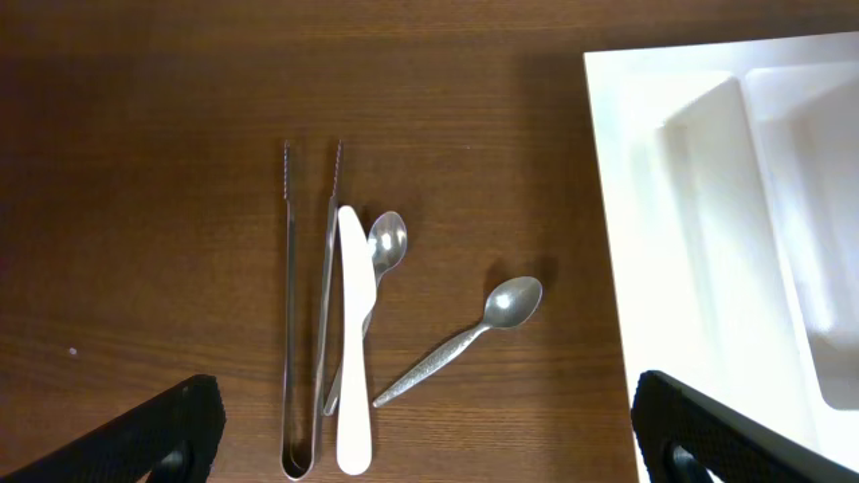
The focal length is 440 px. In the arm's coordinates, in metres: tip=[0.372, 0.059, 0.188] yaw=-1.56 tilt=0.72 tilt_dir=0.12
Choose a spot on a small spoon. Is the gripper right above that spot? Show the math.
Small spoon: at (463, 340)
Spot straight below the gripper: (457, 370)
Offset right in the image ≈ 0.004 m
Offset up in the image ≈ 0.020 m
Image right, in the arm's axes = (cos(yaw), sin(yaw)) = (cos(-1.56), sin(-1.56)) = (0.011, -1.000)
Image up, in the arm's axes = (-sin(yaw), cos(yaw)) = (1.000, 0.011)
Move = offset right * image right + offset up * image up = 0.004 * (0.011, -1.000) + 0.020 * (1.000, 0.011) = (0.020, -0.004) m
New position = tip + move = (0.372, 0.059) + (0.020, -0.004) = (0.392, 0.055) m
Length of the move = sqrt(0.020^2 + (-0.004)^2) = 0.02040 m
Lined up (within 0.02 m)? 0.02040 >= 0.02, so no
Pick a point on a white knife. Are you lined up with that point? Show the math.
White knife: at (352, 350)
Spot straight below the gripper: (457, 370)
Offset right in the image ≈ -0.070 m
Offset up in the image ≈ 0.013 m
Image right, in the arm's axes = (cos(yaw), sin(yaw)) = (cos(-1.56), sin(-1.56)) = (0.011, -1.000)
Image up, in the arm's axes = (-sin(yaw), cos(yaw)) = (1.000, 0.011)
Move = offset right * image right + offset up * image up = -0.070 * (0.011, -1.000) + 0.013 * (1.000, 0.011) = (0.012, 0.070) m
New position = tip + move = (0.372, 0.059) + (0.012, 0.070) = (0.384, 0.129) m
Length of the move = sqrt(0.012^2 + 0.070^2) = 0.071 m
Lined up (within 0.02 m)? 0.071 >= 0.02, so no
